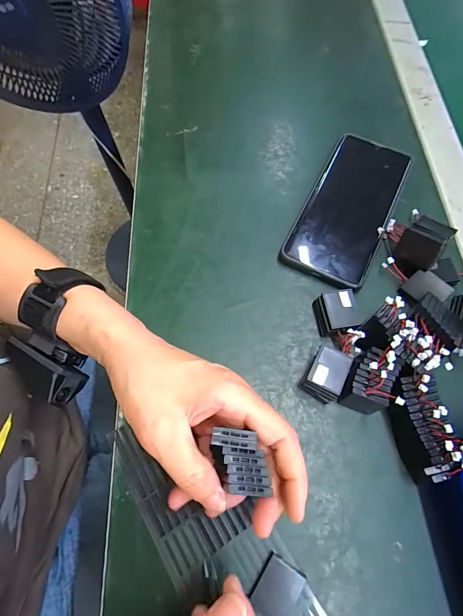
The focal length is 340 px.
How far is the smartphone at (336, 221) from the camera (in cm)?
32.0
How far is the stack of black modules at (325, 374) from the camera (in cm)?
25.5
